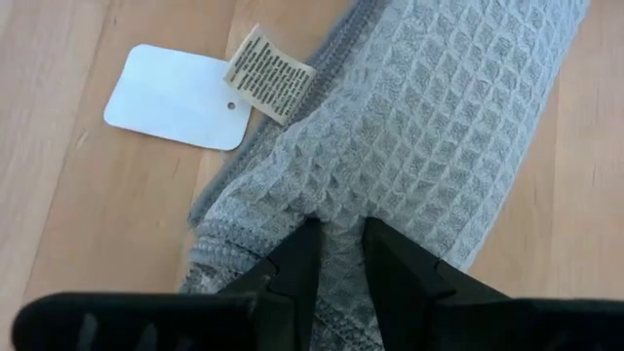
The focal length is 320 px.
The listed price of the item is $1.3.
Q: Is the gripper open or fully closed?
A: The gripper is partly open, with a gap between its two fingers.
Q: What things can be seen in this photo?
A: A grey waffle-textured cloth with a printed label, a blank white tag, a wooden surface and black gripper fingers are in view.
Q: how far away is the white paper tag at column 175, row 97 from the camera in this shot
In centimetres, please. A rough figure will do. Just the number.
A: 10
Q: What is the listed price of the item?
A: The listed price is $1.3.
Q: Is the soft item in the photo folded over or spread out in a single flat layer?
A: It is folded over in layers.
